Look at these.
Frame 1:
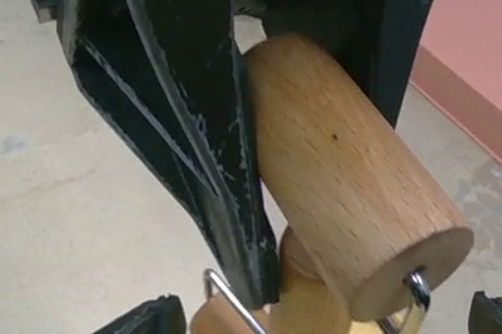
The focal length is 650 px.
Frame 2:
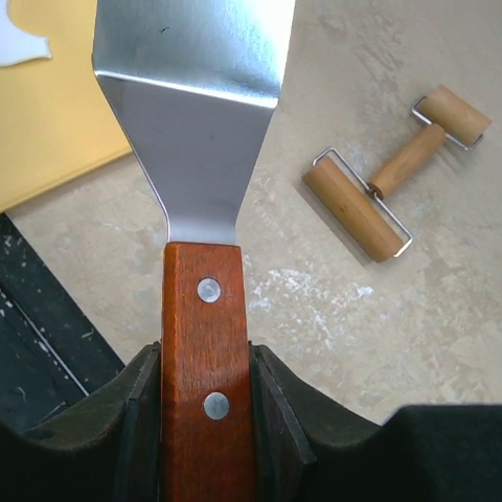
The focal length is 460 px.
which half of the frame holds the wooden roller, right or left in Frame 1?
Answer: Right
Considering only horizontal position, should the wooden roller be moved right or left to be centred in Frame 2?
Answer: Left
